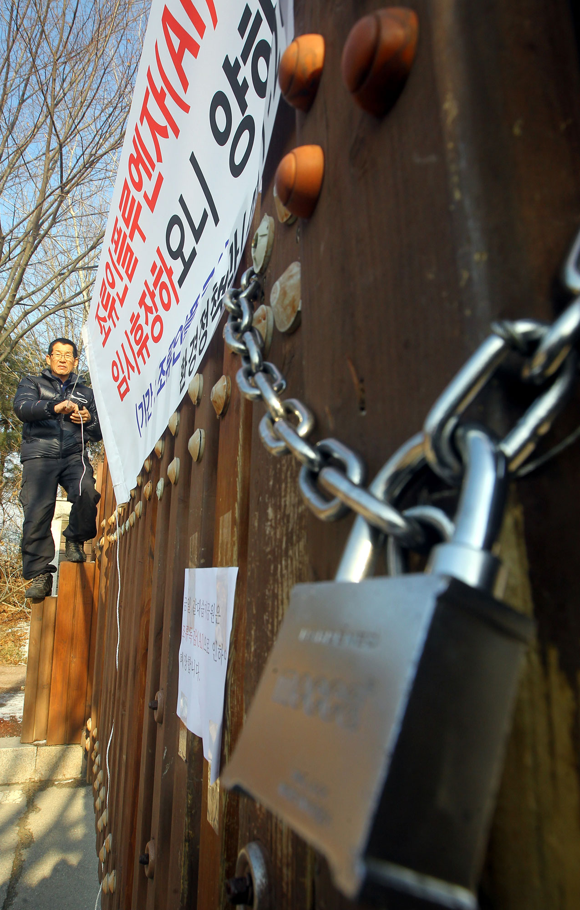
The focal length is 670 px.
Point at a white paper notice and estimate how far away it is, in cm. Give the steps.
Position in the image: (205, 654)
Edge pixels: (208, 568), (210, 781)
Apparent size = sqrt((210 - 208)**2 + (781 - 568)**2) = 213 px
True size ~ 40.0 cm
Depth = focal length * true size / apparent size = 670 * 40.0 / 213 = 125.8 cm
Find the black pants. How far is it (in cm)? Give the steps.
Position in the image: (44, 508)
Edge pixels: (33, 577), (70, 455)
Apparent size = sqrt((70 - 33)**2 + (577 - 455)**2) = 127 px
True size ~ 79.3 cm
Depth = focal length * true size / apparent size = 670 * 79.3 / 127 = 418.4 cm
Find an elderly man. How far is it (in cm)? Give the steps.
Position in the image: (55, 462)
Edge pixels: (48, 593), (61, 338)
Apparent size = sqrt((61 - 48)**2 + (593 - 338)**2) = 255 px
True size ~ 162.5 cm
Depth = focal length * true size / apparent size = 670 * 162.5 / 255 = 427.0 cm
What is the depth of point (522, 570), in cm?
63.2
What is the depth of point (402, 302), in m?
0.71
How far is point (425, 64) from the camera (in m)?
0.70
